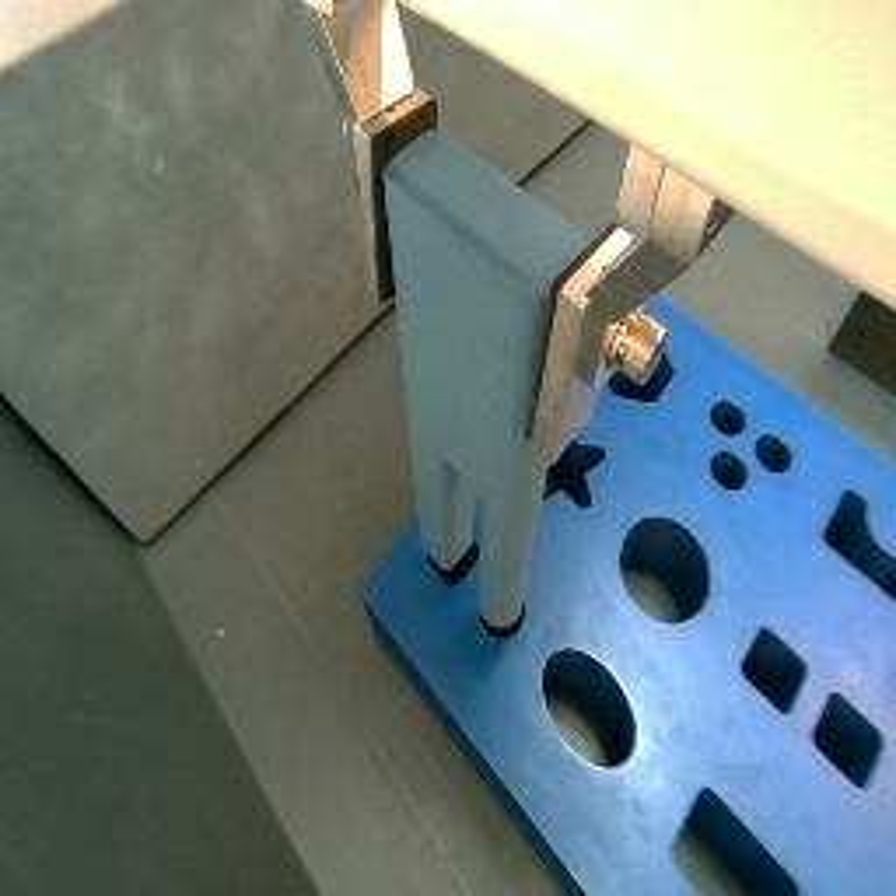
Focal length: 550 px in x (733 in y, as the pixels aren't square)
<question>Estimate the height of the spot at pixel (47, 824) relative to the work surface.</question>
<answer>0.120 m</answer>
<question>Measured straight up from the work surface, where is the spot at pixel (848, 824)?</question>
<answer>0.048 m</answer>
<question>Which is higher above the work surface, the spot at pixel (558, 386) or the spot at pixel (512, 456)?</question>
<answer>the spot at pixel (558, 386)</answer>
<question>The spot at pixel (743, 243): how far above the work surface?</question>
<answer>0.000 m</answer>
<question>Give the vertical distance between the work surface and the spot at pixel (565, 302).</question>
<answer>0.217 m</answer>
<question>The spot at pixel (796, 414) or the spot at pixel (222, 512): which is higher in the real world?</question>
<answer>the spot at pixel (796, 414)</answer>
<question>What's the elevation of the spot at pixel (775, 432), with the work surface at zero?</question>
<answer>0.049 m</answer>
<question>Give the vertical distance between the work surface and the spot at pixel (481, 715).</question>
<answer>0.049 m</answer>
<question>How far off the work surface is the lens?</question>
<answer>0.301 m</answer>
